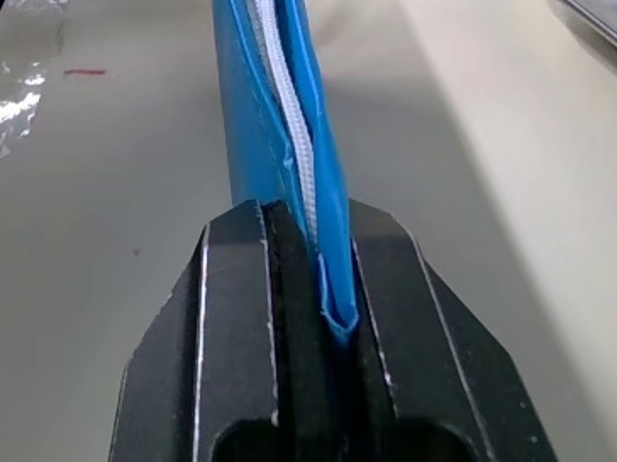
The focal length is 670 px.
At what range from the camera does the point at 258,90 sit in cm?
9.9

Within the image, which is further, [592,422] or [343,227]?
[592,422]

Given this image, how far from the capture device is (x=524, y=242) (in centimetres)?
18.3

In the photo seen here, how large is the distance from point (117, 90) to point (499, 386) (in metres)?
0.19

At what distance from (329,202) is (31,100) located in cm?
17.9

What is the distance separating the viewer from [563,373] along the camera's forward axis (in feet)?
0.51

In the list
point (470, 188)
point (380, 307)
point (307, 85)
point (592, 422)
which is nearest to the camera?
point (380, 307)

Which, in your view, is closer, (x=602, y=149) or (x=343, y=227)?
(x=343, y=227)

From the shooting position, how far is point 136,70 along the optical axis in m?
0.24

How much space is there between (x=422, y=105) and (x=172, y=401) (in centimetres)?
17.8

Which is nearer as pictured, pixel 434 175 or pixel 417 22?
pixel 434 175

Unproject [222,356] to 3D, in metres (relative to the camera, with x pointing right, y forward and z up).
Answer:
(-0.008, 0.063, -0.012)

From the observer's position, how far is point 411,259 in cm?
7.5

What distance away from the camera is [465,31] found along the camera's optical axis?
10.04 inches

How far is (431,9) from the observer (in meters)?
0.27

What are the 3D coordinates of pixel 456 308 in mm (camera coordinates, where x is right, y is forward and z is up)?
(15, 71, -8)

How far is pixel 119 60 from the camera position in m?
0.24

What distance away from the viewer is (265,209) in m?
0.09

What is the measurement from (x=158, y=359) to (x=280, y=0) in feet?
0.24

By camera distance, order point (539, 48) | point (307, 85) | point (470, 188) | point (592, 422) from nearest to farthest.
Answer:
point (307, 85), point (592, 422), point (470, 188), point (539, 48)

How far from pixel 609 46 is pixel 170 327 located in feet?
0.76

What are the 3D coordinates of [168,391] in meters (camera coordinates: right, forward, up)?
(-0.013, 0.062, -0.015)

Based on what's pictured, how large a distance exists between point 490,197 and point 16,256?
0.13 metres
